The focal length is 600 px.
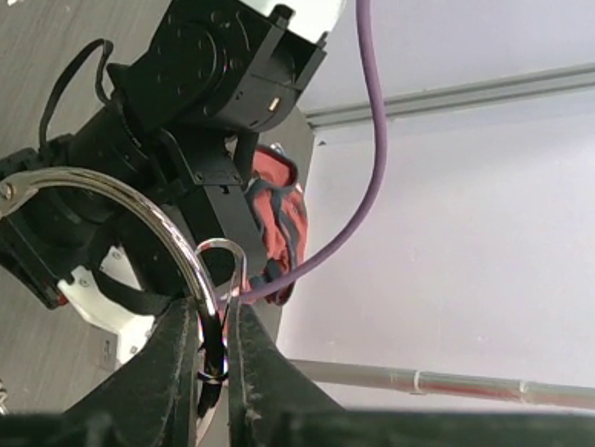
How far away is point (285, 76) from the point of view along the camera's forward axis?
1.015ft

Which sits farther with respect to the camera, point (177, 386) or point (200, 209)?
point (200, 209)

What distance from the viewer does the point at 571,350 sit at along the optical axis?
2.619ft

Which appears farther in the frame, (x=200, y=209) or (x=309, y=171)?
(x=309, y=171)

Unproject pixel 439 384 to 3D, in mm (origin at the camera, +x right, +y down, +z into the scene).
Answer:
(144, 166, 634)

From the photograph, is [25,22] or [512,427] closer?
[512,427]

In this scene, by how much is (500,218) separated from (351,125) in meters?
0.333

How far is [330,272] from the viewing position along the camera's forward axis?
0.989m

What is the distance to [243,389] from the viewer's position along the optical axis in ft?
0.291

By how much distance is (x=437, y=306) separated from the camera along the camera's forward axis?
89.4 centimetres

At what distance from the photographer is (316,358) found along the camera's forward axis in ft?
3.017

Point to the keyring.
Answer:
(92, 197)

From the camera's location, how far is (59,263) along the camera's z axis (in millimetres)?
354

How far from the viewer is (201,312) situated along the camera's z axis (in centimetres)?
13.2

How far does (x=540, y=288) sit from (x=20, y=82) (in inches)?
27.53

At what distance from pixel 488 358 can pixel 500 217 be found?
0.219m

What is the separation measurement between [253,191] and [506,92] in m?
0.504

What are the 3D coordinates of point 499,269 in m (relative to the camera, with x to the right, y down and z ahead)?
(0.282, 0.066, 0.890)
